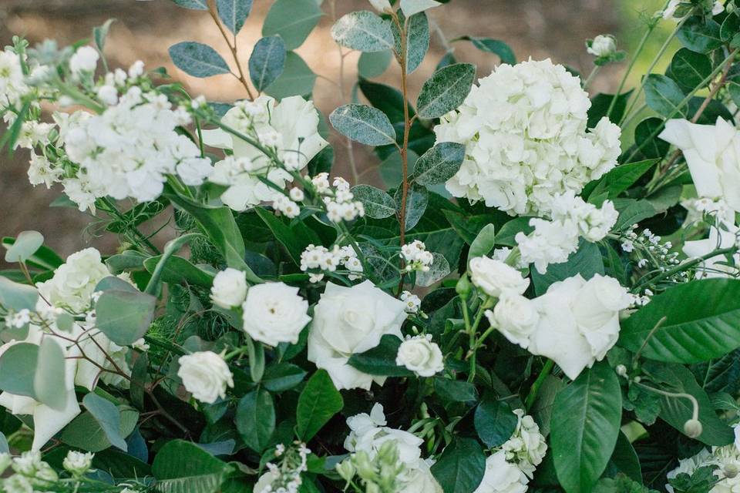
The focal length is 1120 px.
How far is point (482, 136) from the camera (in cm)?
102.4
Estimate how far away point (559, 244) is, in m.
0.893
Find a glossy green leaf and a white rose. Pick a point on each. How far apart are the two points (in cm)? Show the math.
Glossy green leaf: pixel (317, 405), depth ≈ 91.2 cm
White rose: pixel (351, 330), depth ≈ 91.7 cm
Offset in the image plane ≈ 6.7 cm
Depth offset = 91.7 - 91.2 = 0.5 cm
Total distance = sqrt(offset in the image plane^2 + depth offset^2) = sqrt(6.7^2 + 0.5^2) = 6.7 cm
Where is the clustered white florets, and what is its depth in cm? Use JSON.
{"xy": [527, 138], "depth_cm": 102.8}
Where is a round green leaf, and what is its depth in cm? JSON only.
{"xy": [363, 125], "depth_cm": 102.8}
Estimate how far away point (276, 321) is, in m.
0.843
